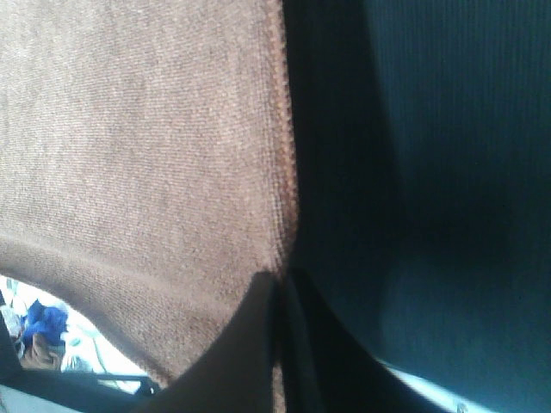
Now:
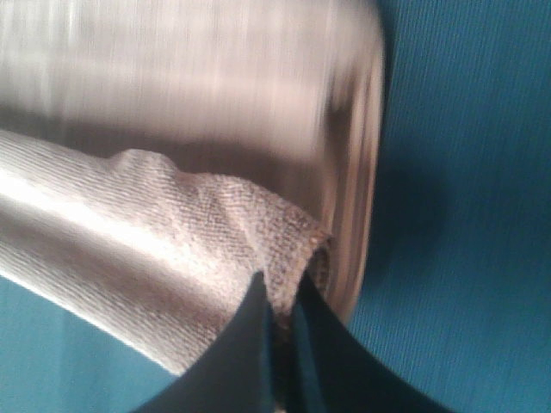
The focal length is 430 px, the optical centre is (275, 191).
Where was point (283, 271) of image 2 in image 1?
moved
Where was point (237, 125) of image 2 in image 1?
out of view
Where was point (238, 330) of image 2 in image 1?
on the gripper
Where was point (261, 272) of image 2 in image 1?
moved
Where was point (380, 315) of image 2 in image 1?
out of view
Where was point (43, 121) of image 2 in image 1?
out of view
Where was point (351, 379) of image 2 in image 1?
on the gripper
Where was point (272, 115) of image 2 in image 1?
out of view
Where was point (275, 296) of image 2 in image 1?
moved
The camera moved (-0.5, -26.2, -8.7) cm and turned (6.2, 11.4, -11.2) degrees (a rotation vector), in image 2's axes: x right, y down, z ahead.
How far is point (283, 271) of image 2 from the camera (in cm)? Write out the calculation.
Same point in image 1: it moved, so can't triangulate
Depth by eye ≈ 10.8 cm
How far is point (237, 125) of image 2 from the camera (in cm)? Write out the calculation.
Same point in image 1: out of view, so can't triangulate
Depth by eye ≈ 17.5 cm
